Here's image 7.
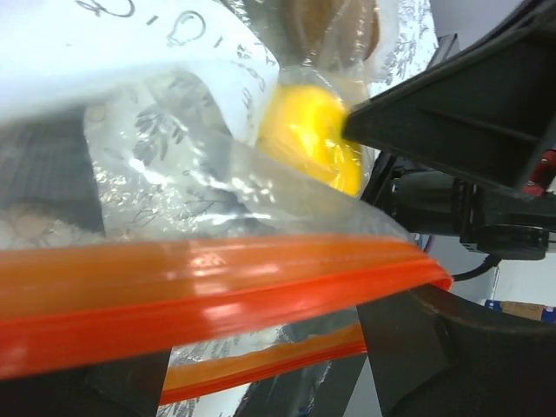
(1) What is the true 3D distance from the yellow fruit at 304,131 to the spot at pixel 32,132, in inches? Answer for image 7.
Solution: 4.4 inches
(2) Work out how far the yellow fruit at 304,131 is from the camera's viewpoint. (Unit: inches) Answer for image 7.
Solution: Approximately 6.5 inches.
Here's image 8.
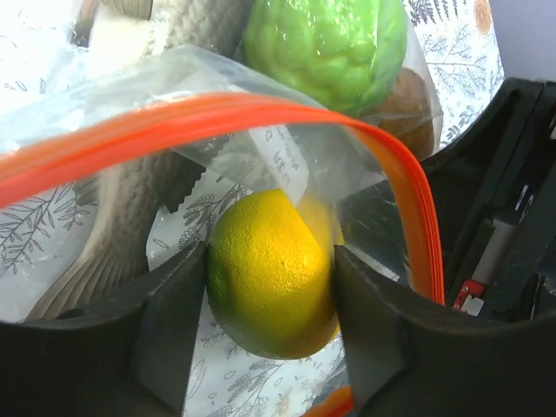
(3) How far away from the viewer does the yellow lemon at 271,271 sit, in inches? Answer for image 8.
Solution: Somewhere near 4.9 inches.
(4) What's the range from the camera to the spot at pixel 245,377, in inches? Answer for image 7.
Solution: Close to 7.6 inches.
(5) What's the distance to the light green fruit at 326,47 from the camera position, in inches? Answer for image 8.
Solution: Close to 5.8 inches.
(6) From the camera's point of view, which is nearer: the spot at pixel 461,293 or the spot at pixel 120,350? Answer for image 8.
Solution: The spot at pixel 120,350 is in front.
